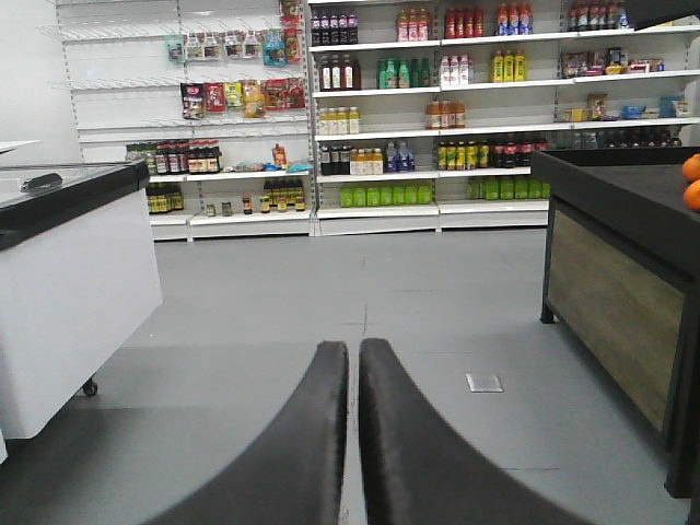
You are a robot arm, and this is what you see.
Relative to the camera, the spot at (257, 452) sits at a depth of 3 in.
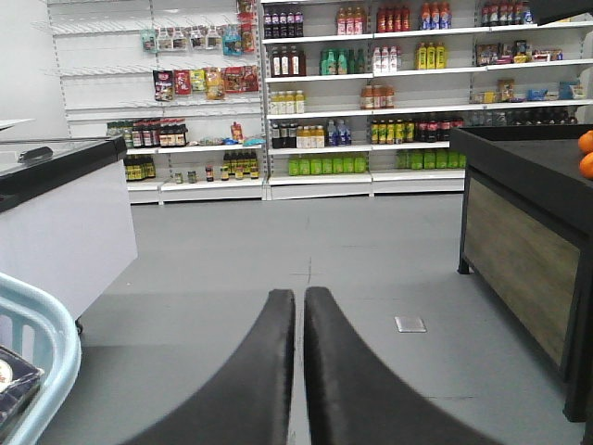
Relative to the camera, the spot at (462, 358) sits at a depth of 67 in.
